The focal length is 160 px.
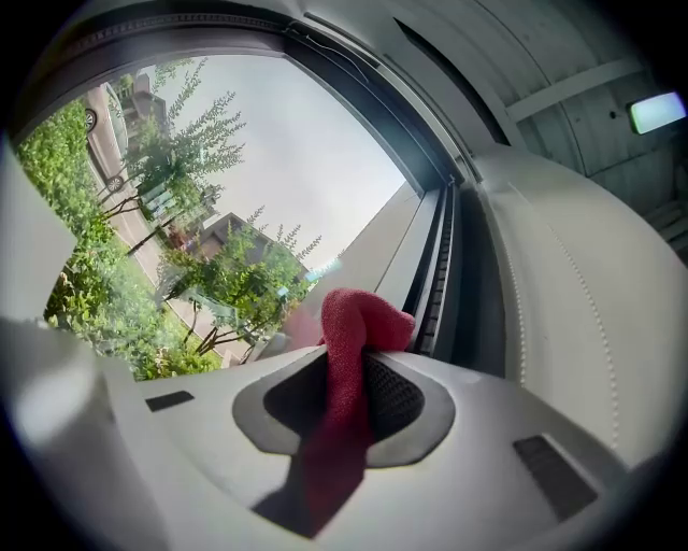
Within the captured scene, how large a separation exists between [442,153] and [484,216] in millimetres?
199

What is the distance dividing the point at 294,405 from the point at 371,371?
47mm

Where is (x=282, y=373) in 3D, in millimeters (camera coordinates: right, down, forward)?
(-29, 47, 63)

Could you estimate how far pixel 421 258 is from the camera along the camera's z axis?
0.580 feet

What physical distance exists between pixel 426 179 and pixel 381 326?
415mm

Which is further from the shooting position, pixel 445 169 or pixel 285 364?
pixel 445 169

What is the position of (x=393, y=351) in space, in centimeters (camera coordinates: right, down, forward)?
(3.0, 5.2, 9.6)

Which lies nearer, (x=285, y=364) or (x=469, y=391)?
(x=469, y=391)

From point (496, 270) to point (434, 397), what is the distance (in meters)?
0.18

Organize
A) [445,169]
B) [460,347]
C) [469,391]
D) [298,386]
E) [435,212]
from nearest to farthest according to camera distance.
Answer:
1. [469,391]
2. [298,386]
3. [460,347]
4. [435,212]
5. [445,169]

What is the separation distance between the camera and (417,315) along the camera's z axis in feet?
0.42

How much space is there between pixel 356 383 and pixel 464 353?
0.09 meters

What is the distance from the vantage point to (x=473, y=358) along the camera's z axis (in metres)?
0.10

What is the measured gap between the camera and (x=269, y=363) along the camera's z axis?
0.235ft

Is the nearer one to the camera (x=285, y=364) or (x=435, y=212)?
(x=285, y=364)

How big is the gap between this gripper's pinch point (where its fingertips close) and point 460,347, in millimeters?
101

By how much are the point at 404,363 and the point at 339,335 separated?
4.1cm

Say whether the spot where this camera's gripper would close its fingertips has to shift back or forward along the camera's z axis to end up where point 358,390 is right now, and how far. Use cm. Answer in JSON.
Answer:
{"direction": "back", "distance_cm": 2.2}

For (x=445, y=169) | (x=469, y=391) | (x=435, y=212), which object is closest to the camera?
(x=469, y=391)

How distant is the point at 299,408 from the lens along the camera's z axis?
6.7cm

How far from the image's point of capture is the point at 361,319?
0.333 feet

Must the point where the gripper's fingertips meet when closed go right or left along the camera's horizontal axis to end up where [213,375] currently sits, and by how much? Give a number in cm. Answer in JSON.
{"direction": "left", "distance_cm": 4.8}

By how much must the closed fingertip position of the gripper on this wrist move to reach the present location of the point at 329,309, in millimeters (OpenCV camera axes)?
(-4, -28, -5)

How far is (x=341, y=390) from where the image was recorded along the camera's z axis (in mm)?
83

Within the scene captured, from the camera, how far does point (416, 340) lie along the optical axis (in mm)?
112

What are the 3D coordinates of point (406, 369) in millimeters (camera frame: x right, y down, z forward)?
(28, 47, 67)

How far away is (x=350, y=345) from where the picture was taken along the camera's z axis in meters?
0.09
